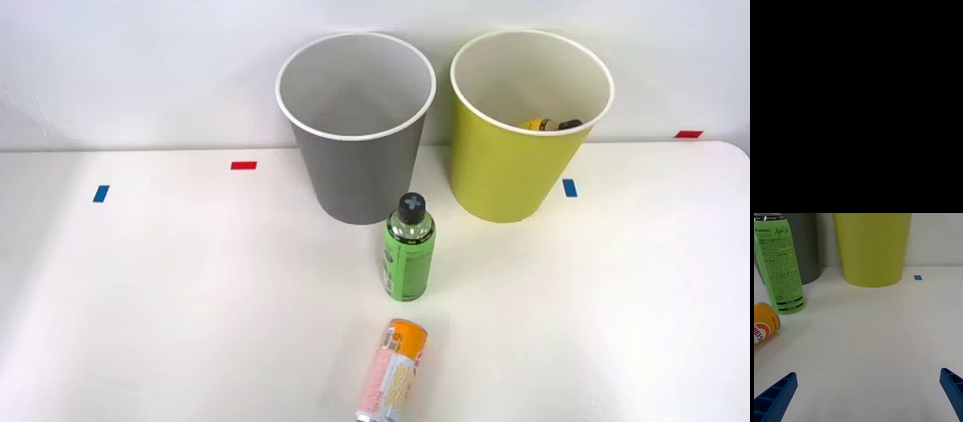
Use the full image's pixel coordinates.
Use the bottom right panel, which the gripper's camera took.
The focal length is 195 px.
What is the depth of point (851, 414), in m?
0.198
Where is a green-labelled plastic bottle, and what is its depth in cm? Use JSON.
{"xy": [776, 255], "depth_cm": 30.8}
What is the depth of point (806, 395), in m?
0.217
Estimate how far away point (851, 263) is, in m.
0.462
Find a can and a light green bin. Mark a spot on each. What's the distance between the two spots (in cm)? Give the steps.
Can: pixel (762, 322), depth ≈ 27.8 cm
Light green bin: pixel (872, 226), depth ≈ 39.7 cm
Gap in the image plane ≈ 25.5 cm
Depth gap = 39.7 - 27.8 = 11.9 cm
Straight-line distance = sqrt(gap in the image plane^2 + depth gap^2) = sqrt(25.5^2 + 11.9^2) = 28.1 cm
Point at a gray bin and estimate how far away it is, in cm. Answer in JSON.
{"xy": [797, 220], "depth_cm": 42.1}
